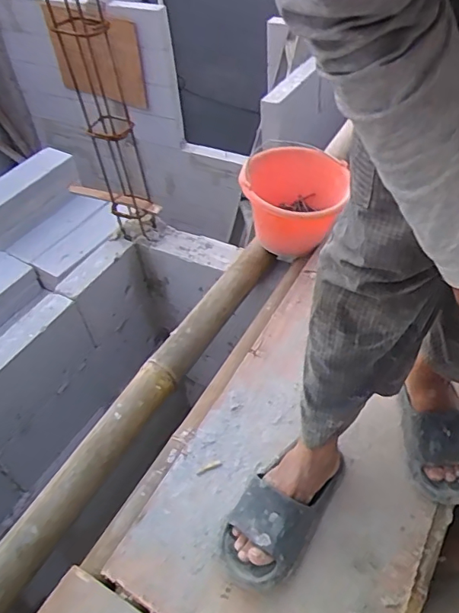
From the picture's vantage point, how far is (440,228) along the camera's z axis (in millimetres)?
348

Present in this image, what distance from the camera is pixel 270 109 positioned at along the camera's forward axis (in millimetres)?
1964

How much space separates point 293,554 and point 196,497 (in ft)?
0.58

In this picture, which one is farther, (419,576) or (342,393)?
(419,576)

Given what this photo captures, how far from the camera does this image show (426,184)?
13.14 inches

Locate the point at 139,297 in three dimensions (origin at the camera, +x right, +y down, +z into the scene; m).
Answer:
(-0.267, -0.026, 1.483)

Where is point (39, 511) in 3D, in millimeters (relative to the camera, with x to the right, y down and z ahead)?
(-296, 320, 779)

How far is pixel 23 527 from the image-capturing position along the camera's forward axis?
761 millimetres

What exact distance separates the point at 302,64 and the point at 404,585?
5.997ft

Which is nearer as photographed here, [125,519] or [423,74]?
[423,74]

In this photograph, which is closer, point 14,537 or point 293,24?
point 293,24

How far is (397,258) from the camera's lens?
459 mm

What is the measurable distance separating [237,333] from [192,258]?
298mm

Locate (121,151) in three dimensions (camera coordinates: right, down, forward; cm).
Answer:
(-25.2, -36.1, 115.6)

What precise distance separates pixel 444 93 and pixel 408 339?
0.35m

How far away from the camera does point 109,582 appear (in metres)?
0.72

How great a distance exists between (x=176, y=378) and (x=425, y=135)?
2.416 feet

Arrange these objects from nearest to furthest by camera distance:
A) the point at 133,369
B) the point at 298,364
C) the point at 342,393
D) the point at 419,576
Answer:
the point at 342,393 → the point at 419,576 → the point at 298,364 → the point at 133,369

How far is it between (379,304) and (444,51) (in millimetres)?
263

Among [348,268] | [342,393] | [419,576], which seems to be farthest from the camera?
[419,576]

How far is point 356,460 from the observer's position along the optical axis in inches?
31.93

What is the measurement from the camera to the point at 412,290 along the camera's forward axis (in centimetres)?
52.9

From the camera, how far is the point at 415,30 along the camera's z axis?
11.52 inches
